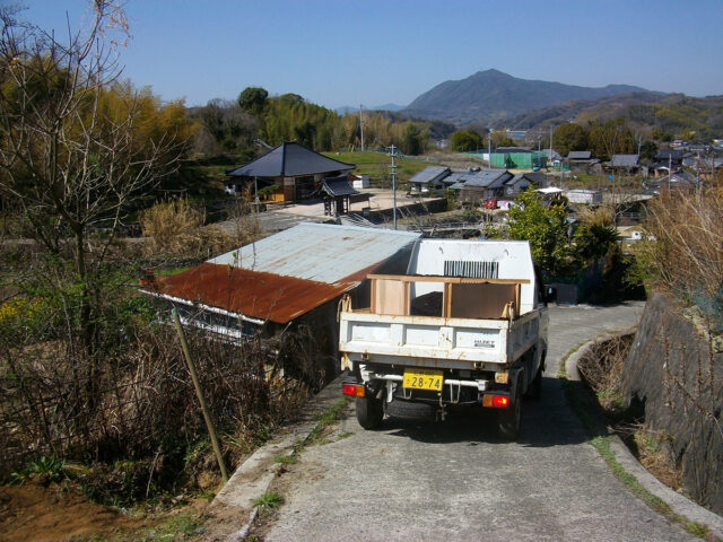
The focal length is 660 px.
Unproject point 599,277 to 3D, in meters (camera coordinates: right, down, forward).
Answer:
(8.10, 0.21, 22.41)

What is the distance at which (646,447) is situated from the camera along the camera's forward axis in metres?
8.20

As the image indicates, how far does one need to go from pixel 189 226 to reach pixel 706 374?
70.3 feet

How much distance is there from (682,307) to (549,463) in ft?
13.6

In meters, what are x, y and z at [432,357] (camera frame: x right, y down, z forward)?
(0.71, 0.87, 6.64)

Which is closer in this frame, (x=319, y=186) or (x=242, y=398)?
(x=242, y=398)

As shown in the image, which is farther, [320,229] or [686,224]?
[320,229]

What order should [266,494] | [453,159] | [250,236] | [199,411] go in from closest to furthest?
1. [266,494]
2. [199,411]
3. [250,236]
4. [453,159]

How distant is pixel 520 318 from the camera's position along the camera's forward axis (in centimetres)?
701

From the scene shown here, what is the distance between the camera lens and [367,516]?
17.8ft

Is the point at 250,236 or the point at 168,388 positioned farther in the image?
the point at 250,236

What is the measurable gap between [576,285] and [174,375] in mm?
16352

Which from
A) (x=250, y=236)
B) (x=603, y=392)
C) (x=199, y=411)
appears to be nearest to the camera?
(x=199, y=411)

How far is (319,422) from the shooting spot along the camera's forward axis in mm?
7703

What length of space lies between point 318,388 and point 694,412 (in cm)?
478

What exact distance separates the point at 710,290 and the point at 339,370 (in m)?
5.46

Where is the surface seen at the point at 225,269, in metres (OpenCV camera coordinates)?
(-2.44, -0.03, 11.77)

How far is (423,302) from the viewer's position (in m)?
8.17

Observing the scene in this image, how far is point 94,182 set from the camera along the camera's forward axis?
8.84 meters

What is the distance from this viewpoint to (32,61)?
8133 mm

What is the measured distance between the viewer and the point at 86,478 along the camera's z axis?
6113 millimetres

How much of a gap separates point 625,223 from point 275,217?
2198 centimetres

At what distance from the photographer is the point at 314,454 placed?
22.4 feet
